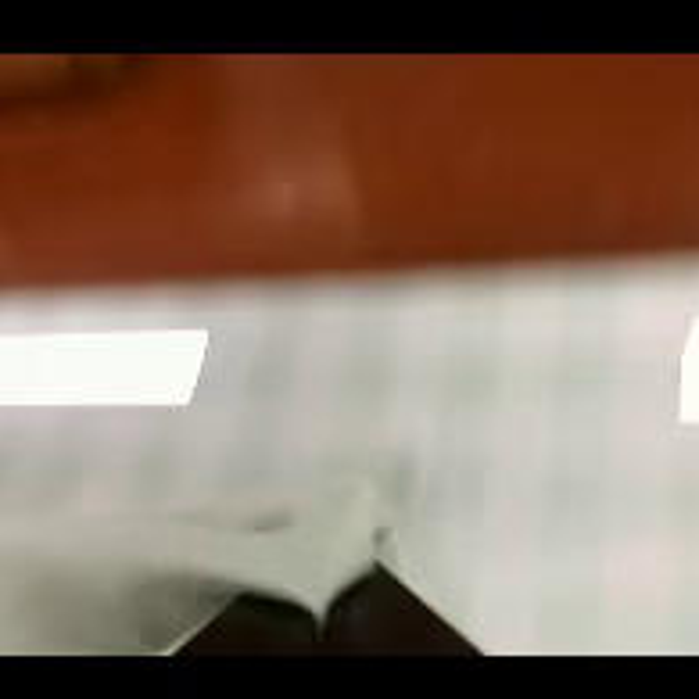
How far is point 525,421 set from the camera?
1.928 ft

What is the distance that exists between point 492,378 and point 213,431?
0.219 metres

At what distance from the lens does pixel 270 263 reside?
70.8 cm

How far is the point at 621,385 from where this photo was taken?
0.586m

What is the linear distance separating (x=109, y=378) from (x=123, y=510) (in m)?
0.129

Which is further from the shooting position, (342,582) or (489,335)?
(489,335)

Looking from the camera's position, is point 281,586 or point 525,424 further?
point 525,424

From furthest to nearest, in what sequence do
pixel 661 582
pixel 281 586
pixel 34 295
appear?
pixel 34 295 → pixel 661 582 → pixel 281 586

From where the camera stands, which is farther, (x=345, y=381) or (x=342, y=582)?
(x=345, y=381)

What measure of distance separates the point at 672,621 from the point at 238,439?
32.5 centimetres

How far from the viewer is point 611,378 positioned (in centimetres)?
59.1

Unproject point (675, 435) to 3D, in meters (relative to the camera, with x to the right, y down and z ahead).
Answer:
(0.219, 0.058, 0.559)

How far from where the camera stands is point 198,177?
0.701 m

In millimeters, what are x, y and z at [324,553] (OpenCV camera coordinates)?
(-6, 46, 182)

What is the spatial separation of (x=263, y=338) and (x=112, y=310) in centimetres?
15.3

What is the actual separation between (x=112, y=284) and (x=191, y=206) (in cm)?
10.5

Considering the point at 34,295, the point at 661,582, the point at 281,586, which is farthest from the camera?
the point at 34,295

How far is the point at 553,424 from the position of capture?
582 millimetres

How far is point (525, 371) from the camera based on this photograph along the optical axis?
0.609 meters

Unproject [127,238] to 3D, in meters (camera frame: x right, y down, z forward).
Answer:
(-0.198, -0.099, 0.732)

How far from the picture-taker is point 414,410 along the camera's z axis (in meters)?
0.612

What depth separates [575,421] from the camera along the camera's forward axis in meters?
0.580

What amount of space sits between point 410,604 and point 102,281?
0.647 metres
